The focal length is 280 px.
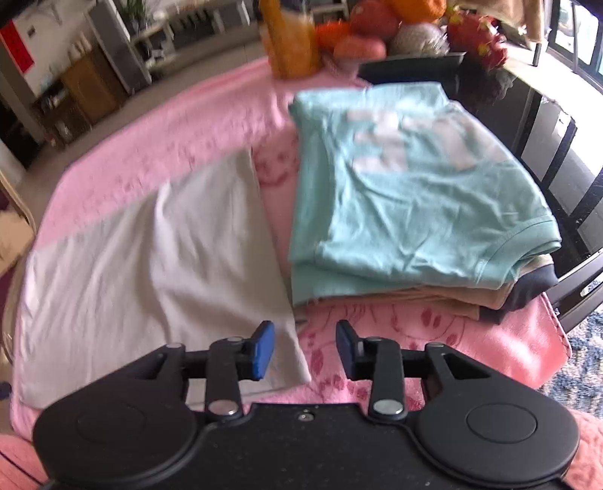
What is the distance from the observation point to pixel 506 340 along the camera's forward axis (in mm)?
159

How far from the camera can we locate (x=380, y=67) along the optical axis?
33.4 cm

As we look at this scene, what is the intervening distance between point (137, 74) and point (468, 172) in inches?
95.66

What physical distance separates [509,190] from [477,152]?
0.048m

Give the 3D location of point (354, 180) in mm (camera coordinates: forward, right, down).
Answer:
(205, 36, -62)

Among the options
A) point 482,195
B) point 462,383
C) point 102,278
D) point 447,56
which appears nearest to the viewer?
point 462,383

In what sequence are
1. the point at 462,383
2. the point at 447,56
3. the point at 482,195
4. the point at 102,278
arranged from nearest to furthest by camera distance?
the point at 462,383 → the point at 482,195 → the point at 102,278 → the point at 447,56

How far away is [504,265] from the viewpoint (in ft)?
0.481

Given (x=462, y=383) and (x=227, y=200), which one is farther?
(x=227, y=200)

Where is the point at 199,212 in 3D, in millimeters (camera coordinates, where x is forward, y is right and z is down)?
(267, -109, -51)

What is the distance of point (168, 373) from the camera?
0.068m

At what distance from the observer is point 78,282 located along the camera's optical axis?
0.267 m

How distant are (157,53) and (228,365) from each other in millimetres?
2464

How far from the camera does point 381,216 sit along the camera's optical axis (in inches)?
7.40

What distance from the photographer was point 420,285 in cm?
16.9

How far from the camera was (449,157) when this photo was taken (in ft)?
0.655

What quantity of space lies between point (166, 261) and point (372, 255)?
0.193 metres

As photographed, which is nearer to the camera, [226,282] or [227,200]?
[226,282]

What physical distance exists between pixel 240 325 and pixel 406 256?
0.419 feet

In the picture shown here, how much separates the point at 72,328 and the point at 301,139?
0.332 metres

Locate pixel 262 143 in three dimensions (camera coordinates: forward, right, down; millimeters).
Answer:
(314, -53, -143)

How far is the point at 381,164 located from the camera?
0.211m
